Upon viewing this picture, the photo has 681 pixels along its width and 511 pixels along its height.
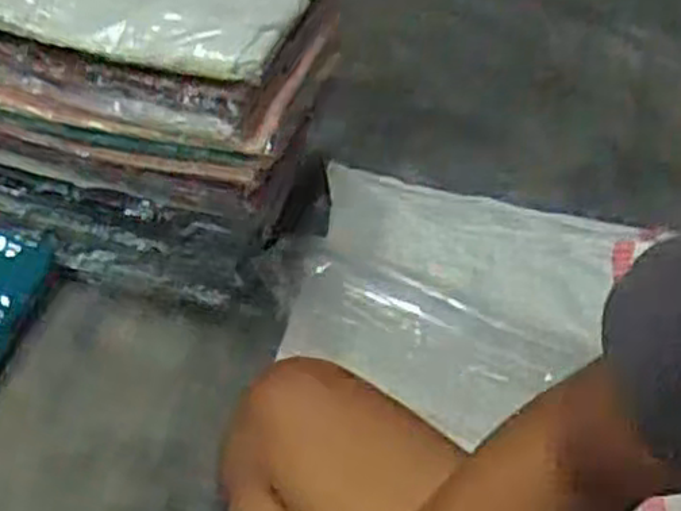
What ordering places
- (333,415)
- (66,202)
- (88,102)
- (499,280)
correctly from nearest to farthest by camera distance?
(333,415) → (88,102) → (66,202) → (499,280)

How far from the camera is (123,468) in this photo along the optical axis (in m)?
0.689

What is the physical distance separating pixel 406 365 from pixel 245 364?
15.1 centimetres

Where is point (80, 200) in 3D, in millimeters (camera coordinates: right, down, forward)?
(-237, -50, 787)

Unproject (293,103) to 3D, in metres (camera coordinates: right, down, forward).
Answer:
(-0.043, -0.138, 0.806)

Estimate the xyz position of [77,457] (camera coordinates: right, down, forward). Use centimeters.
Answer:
(-20.9, 16.2, 68.8)

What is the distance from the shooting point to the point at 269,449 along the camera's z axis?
613mm

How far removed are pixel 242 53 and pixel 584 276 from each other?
0.455 meters

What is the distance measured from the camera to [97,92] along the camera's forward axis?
27.16 inches

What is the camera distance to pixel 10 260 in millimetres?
792

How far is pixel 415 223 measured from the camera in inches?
38.51

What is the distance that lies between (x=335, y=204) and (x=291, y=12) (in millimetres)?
306

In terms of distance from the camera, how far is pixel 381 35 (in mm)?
1245

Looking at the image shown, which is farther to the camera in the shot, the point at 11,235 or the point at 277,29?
the point at 11,235

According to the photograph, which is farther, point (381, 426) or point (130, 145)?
point (130, 145)

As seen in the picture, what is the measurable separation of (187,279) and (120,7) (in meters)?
0.251

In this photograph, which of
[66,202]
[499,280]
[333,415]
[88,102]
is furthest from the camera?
[499,280]

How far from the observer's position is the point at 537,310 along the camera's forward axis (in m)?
0.902

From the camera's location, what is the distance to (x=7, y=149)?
0.769m

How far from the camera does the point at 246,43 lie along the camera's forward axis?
675 millimetres

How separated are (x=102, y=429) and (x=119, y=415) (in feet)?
0.060

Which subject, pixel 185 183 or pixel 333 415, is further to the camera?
pixel 185 183

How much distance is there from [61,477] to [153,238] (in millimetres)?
229
